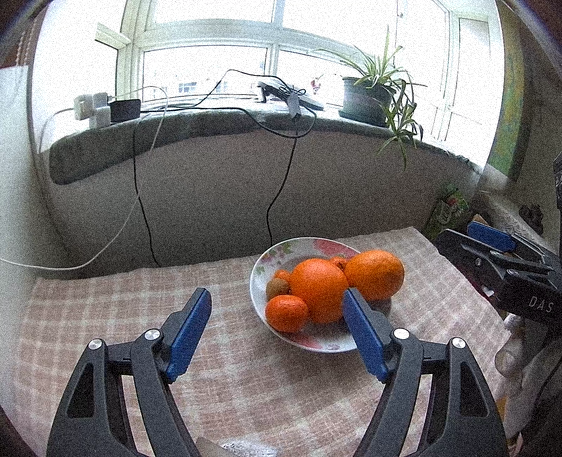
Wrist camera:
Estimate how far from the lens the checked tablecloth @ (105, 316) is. Approx. 200 millimetres
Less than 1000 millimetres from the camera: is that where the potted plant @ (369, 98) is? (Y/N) Y
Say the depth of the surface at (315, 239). Approx. 321 millimetres
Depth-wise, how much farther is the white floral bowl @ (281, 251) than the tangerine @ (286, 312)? Approx. 115 millimetres
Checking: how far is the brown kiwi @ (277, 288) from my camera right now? Approx. 230 millimetres
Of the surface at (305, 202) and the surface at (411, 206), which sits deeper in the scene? The surface at (411, 206)
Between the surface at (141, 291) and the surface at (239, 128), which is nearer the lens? The surface at (141, 291)
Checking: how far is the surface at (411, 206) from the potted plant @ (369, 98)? Approx. 392 millimetres
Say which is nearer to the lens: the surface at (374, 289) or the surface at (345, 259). The surface at (374, 289)
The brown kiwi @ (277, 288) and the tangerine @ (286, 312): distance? Approx. 48 millimetres
